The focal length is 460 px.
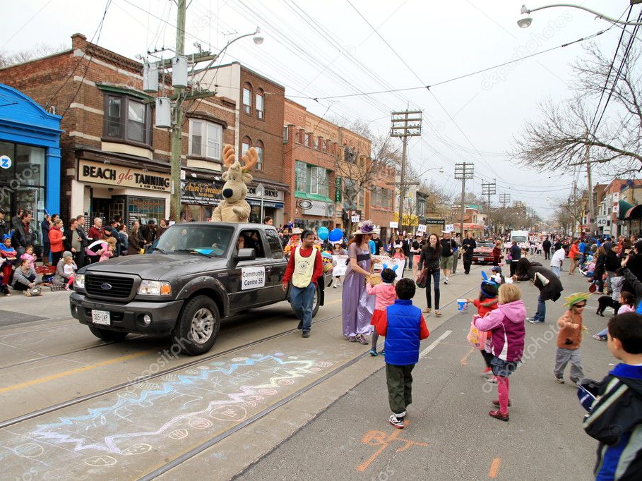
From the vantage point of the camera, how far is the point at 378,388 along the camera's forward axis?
532 cm

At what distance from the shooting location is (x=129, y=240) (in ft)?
45.7

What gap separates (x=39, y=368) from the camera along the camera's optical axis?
5522mm

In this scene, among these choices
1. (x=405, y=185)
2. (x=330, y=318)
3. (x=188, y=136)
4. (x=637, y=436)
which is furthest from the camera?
(x=405, y=185)

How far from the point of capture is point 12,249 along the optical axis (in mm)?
11460

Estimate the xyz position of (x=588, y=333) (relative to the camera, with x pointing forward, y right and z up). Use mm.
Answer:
(9123, 5213, -1822)

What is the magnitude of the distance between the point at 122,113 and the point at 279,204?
45.8ft

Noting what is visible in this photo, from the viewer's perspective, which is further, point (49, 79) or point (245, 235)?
point (49, 79)

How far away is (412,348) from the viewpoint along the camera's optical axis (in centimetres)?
433

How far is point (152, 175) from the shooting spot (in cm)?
2067

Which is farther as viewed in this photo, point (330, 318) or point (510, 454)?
point (330, 318)

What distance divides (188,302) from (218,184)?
19.6 metres

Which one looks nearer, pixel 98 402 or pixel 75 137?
pixel 98 402

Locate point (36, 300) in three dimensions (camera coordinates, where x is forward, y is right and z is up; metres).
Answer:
(10.34, -6.45, -1.37)

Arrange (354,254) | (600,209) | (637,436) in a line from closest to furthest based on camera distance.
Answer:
(637,436)
(354,254)
(600,209)

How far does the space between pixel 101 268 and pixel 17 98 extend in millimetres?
12923

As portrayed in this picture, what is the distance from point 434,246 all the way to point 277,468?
813 centimetres

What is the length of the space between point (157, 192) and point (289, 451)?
19.2 meters

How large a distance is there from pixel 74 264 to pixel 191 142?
1241 cm

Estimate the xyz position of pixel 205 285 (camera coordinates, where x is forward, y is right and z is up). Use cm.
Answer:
(624, -157, -61)

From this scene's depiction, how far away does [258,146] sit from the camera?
29.1 metres

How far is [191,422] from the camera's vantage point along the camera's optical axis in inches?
164

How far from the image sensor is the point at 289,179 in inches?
1275
